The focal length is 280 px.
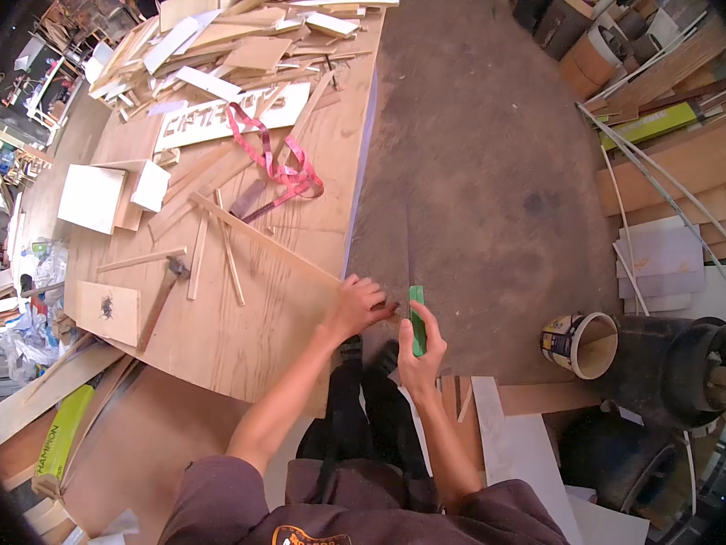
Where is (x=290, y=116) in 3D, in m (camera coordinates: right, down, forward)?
(-0.187, -0.393, 0.609)

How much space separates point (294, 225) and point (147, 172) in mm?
464

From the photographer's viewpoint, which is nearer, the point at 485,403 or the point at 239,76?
the point at 239,76

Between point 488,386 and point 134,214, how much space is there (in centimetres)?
160.4

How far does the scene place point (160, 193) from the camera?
2.045ft

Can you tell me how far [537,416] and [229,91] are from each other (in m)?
1.844

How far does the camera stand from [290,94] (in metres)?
0.623

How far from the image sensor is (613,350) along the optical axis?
91.2cm

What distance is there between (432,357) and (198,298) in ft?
1.872

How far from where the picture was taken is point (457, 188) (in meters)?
1.441

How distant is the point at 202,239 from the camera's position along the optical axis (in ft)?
2.050

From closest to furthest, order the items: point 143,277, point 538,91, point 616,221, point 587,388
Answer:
point 143,277 < point 587,388 < point 616,221 < point 538,91

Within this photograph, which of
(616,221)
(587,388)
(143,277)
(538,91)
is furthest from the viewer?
(538,91)

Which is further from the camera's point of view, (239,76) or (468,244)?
(468,244)

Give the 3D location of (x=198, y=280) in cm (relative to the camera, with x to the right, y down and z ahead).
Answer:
(-42.0, 2.3, 62.2)

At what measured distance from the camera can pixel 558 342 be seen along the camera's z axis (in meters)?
1.082

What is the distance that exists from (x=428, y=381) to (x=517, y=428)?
1.037 metres

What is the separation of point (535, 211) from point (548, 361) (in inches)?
34.90

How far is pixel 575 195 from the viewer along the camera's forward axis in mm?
1368

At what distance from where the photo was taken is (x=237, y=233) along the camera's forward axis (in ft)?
2.039

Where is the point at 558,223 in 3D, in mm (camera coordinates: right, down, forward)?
(1204, -294, 1396)

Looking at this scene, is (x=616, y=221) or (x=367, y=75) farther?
(x=616, y=221)

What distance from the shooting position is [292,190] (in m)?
0.623
